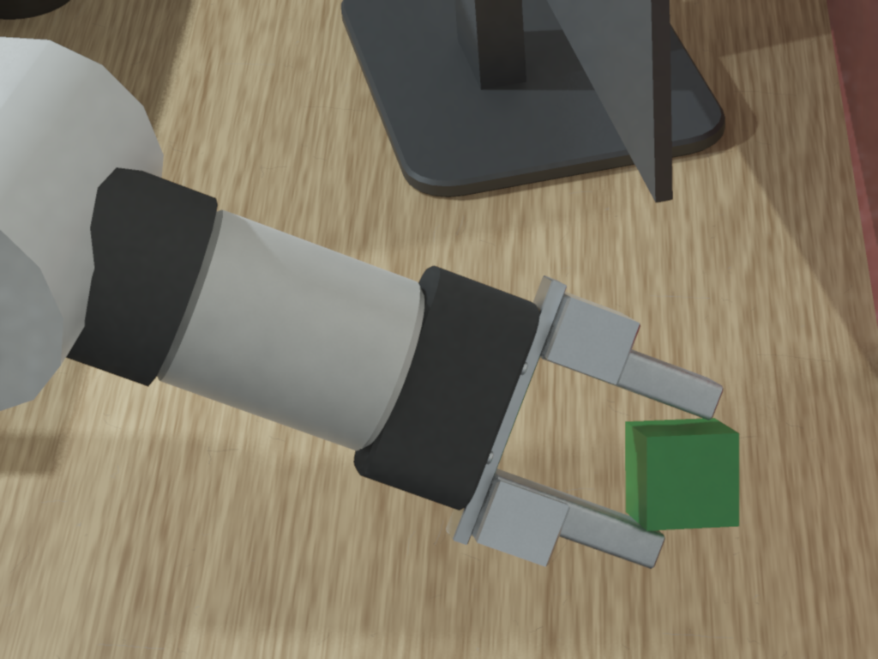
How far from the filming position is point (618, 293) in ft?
3.907

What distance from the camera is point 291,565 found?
41.46 inches

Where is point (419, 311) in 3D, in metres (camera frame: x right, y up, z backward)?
(-0.007, 0.006, -0.874)

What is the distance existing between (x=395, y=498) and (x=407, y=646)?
0.301 ft

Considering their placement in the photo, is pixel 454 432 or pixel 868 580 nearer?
pixel 454 432

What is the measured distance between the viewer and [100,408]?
3.765ft

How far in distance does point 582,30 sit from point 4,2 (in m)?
0.413

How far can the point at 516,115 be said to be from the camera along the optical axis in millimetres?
1306

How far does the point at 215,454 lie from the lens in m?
1.115

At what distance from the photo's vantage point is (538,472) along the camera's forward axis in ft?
3.576

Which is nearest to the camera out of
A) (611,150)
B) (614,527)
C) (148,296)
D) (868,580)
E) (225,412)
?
(148,296)

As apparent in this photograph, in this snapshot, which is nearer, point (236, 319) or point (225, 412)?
point (236, 319)

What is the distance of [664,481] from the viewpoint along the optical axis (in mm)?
899

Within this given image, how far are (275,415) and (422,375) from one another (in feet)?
0.175

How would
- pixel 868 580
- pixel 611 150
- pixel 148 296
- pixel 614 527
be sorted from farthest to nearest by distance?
1. pixel 611 150
2. pixel 868 580
3. pixel 614 527
4. pixel 148 296

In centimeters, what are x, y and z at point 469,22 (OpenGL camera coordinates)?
(1.6, 16.2, -132.5)

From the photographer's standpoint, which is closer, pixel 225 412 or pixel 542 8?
pixel 225 412

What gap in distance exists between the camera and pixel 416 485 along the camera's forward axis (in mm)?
887

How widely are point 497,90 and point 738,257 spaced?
18.9 centimetres

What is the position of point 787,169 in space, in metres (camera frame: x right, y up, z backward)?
(0.176, 0.081, -1.266)

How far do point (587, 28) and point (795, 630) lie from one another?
0.316m

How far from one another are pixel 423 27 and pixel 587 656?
0.493 m

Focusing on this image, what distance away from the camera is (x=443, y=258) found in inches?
48.20
